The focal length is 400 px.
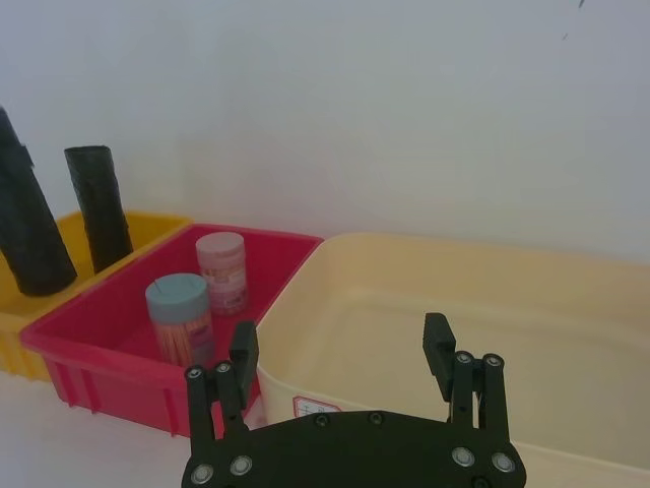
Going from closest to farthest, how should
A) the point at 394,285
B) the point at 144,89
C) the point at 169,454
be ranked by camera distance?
the point at 169,454 → the point at 394,285 → the point at 144,89

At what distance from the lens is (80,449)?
11.34 inches

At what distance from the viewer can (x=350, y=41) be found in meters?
0.412

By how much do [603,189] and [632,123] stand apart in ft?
0.212

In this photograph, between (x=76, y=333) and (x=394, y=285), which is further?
(x=394, y=285)

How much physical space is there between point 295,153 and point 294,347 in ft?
0.790

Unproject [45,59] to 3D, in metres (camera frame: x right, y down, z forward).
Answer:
(-0.389, -0.255, 0.546)

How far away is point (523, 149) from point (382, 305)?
21.7cm

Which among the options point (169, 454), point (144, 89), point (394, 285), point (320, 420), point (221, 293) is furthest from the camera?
point (144, 89)

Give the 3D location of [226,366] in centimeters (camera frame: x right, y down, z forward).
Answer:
(-3.7, 4.6, 14.9)

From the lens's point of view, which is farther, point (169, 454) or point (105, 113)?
point (105, 113)

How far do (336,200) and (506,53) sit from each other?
0.771 feet

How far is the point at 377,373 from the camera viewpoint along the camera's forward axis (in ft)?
1.171

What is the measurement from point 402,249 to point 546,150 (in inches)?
6.81

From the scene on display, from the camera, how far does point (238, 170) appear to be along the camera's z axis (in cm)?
52.1

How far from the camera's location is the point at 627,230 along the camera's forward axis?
401 millimetres

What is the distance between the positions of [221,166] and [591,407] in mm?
472

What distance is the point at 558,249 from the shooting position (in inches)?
16.92

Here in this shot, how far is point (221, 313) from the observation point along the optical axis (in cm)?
42.1

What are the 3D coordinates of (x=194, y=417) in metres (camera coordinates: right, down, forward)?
(-0.044, 0.057, 0.131)

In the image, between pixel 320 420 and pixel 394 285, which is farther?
pixel 394 285

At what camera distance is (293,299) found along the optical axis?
1.157 feet

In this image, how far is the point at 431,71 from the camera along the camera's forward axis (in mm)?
399
